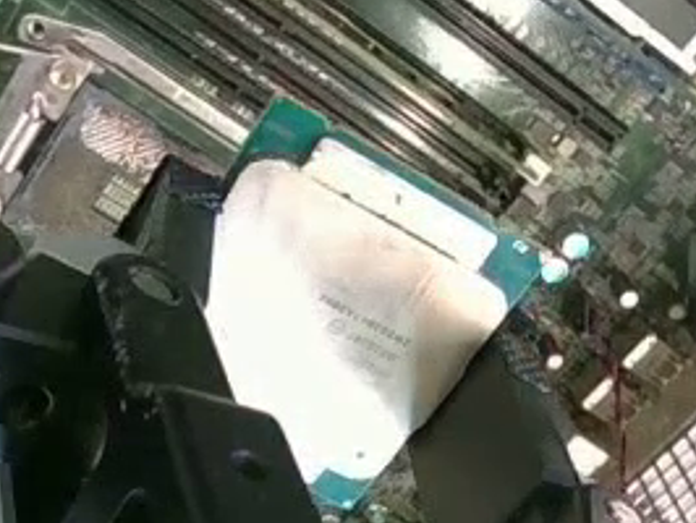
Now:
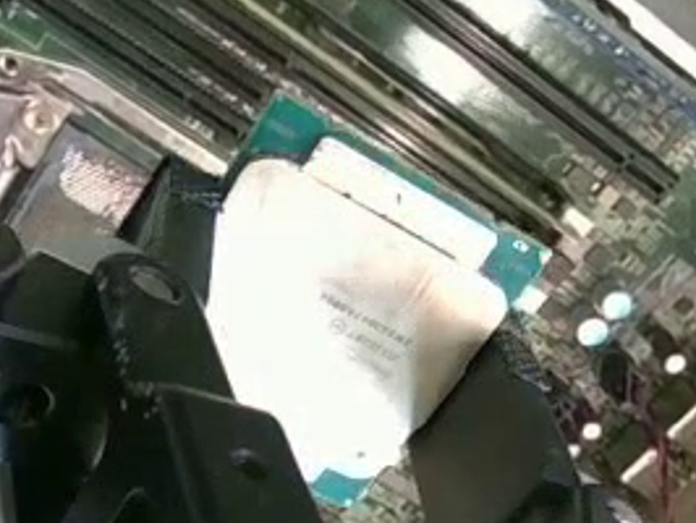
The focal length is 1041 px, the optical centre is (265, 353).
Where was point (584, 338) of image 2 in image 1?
[548, 276]
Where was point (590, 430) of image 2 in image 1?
[553, 360]
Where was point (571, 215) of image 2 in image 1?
[532, 160]
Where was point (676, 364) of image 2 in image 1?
[630, 300]
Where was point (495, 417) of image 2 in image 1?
on the gripper
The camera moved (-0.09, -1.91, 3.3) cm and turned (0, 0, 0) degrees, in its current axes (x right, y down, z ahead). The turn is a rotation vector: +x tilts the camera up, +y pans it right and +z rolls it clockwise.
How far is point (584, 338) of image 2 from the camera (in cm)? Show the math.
Same point in image 1: (548, 276)
Lens distortion: small
Corrected for the turn = (548, 276) rotated by (0, 0, 0) degrees = (548, 276)
Shift in y = 276 − 338 = -62 px
Pixels from centre = 276 − 353 = -77 px
Depth = (focal length × move down − pixels from centre × move ahead) ÷ shift = (1041 × (-1.91) − (-77) × 3.3) ÷ (-62) = (-1988.31 − (-254.1)) ÷ (-62) = -1734.21 ÷ (-62) = 28.0 cm
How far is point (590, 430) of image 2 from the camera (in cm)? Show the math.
Same point in image 1: (553, 360)
Lens distortion: small
Corrected for the turn = (553, 360) rotated by (0, 0, 0) degrees = (553, 360)
Shift in y = 360 − 430 = -70 px
Pixels from centre = 360 − 353 = 7 px
Depth = (focal length × move down − pixels from centre × move ahead) ÷ shift = (1041 × (-1.91) − 7 × 3.3) ÷ (-70) = (-1988.31 − 23.1) ÷ (-70) = -2011.41 ÷ (-70) = 28.7 cm
